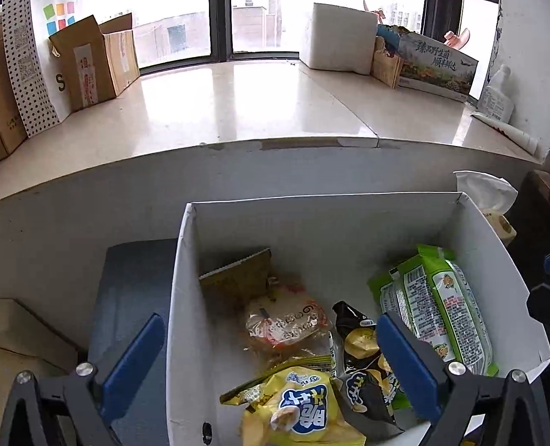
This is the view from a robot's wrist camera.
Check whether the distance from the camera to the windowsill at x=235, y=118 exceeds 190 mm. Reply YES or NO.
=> YES.
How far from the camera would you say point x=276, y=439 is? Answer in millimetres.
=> 115
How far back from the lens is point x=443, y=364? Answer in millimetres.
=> 63
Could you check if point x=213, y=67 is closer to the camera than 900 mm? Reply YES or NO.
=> YES.
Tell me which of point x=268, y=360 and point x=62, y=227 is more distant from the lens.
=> point x=62, y=227
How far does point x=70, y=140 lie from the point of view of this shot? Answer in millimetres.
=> 302
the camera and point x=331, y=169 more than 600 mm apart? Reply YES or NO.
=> NO.
